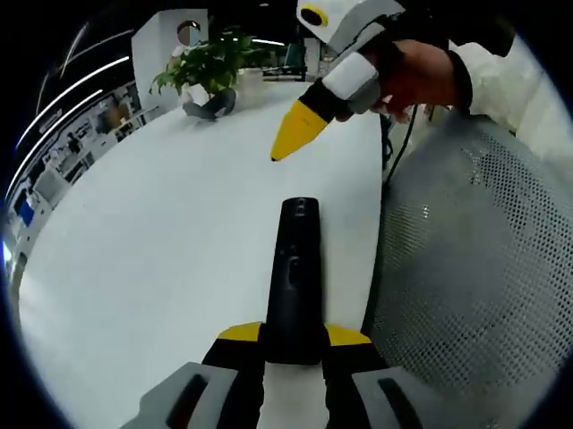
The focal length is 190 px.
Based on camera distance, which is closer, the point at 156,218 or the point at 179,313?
the point at 179,313

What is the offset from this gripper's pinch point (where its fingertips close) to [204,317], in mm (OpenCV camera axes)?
(-71, 22, 4)

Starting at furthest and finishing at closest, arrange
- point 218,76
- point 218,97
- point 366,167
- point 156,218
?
point 218,97 → point 218,76 → point 366,167 → point 156,218

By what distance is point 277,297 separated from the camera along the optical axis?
4.47 inches

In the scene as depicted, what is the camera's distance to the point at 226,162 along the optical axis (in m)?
0.28

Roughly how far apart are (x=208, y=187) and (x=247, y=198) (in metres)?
0.07

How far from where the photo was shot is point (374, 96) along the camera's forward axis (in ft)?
0.35

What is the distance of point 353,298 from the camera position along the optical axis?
13.9 cm

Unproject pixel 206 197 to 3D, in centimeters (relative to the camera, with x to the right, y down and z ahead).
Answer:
(-11.6, -4.1, 22.5)

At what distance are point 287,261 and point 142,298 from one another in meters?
0.15

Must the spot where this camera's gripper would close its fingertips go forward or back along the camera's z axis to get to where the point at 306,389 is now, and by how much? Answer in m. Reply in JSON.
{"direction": "back", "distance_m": 0.030}

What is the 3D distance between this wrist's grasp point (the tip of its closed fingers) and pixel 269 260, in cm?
5.0

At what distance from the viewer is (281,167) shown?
262 millimetres

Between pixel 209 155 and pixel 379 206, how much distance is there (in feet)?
0.98

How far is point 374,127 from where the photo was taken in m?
0.40

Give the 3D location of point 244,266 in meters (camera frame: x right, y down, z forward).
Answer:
(-0.045, 0.034, 0.160)

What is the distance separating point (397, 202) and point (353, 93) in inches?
5.50

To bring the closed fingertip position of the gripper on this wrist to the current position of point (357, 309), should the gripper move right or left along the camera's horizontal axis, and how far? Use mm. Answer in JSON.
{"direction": "right", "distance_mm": 51}

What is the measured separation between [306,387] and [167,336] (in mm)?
118

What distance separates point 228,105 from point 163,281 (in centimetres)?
54.4

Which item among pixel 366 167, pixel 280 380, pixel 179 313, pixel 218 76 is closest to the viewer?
pixel 280 380

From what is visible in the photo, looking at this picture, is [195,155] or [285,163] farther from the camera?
[195,155]

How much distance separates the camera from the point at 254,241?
0.584ft

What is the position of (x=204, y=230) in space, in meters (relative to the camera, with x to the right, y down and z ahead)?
(-0.099, 0.002, 0.188)

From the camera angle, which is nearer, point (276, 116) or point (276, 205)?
point (276, 205)

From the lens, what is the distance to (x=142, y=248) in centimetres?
17.1

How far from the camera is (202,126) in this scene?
0.43 m
